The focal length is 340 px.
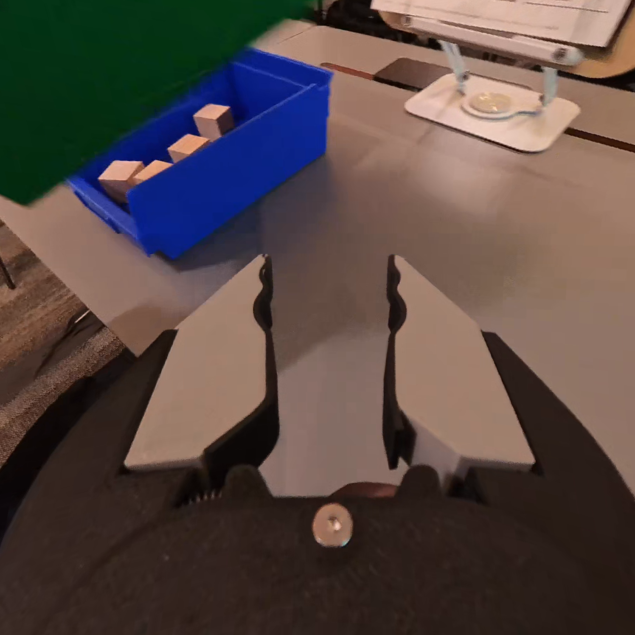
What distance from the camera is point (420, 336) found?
0.298 ft

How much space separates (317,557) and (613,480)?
53 mm

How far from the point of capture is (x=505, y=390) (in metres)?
0.076

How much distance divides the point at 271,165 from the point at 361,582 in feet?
1.394

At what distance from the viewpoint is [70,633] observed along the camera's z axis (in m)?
0.045

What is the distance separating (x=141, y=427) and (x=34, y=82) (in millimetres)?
164

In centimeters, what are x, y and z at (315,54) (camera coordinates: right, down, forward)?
(-0.3, -55.0, 66.6)

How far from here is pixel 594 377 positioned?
0.272 m

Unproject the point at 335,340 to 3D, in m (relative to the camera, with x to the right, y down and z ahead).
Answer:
(0.018, 0.018, 0.313)

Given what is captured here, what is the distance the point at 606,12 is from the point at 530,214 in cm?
19.3

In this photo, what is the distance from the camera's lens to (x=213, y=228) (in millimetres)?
398

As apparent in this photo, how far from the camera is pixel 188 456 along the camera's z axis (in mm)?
66

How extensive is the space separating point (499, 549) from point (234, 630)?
0.036 meters

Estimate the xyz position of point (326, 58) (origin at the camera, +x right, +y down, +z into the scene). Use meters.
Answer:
(0.020, -0.527, 0.650)

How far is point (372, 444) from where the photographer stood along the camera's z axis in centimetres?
26.4

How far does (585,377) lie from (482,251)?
0.486 ft

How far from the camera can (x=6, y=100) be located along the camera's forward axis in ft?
0.479

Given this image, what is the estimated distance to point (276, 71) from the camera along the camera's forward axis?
0.436 m
